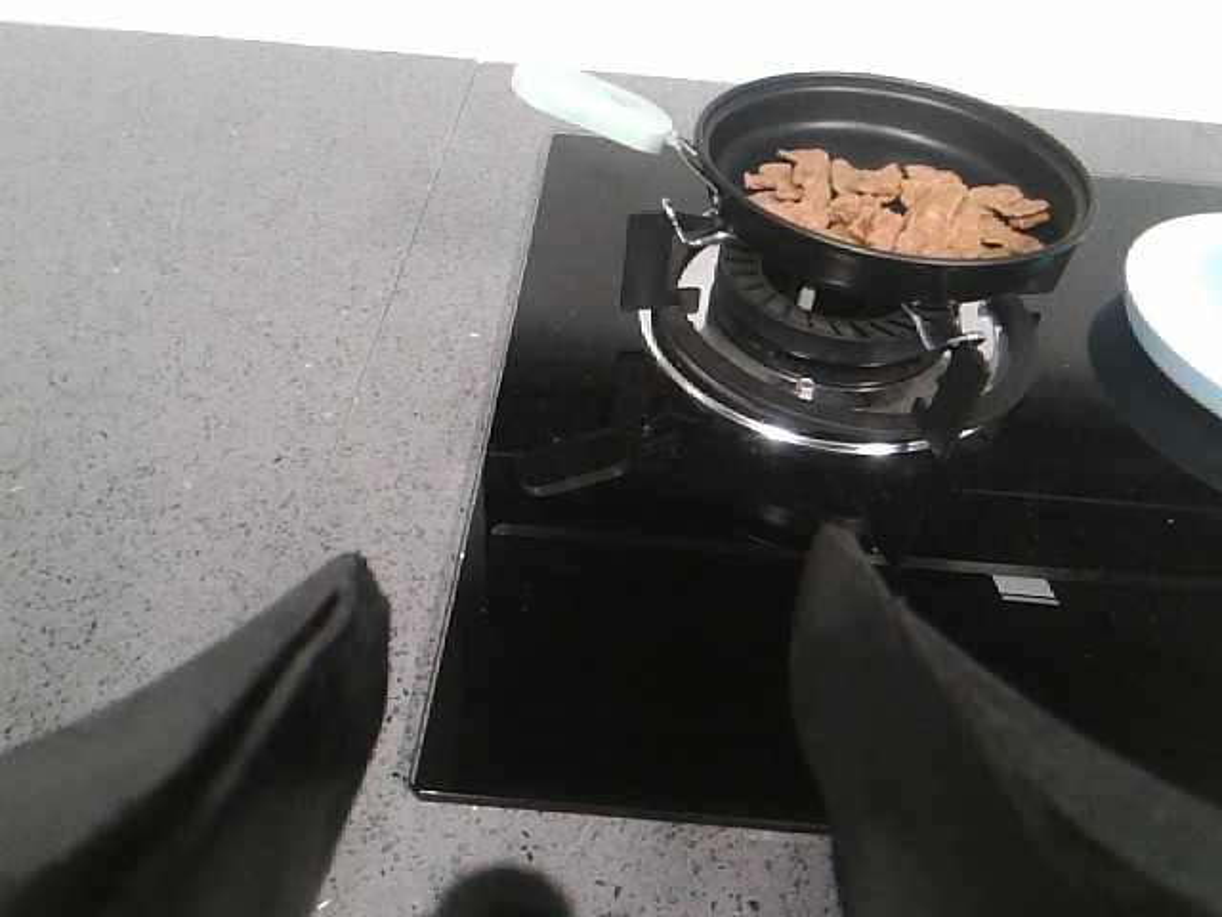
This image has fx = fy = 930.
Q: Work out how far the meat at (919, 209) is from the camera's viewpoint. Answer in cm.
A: Roughly 39.2 centimetres
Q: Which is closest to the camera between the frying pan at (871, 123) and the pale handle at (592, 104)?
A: The pale handle
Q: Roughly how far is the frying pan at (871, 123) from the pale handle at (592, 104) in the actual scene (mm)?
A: Roughly 171 millimetres
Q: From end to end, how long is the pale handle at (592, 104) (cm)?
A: Roughly 6.4 centimetres
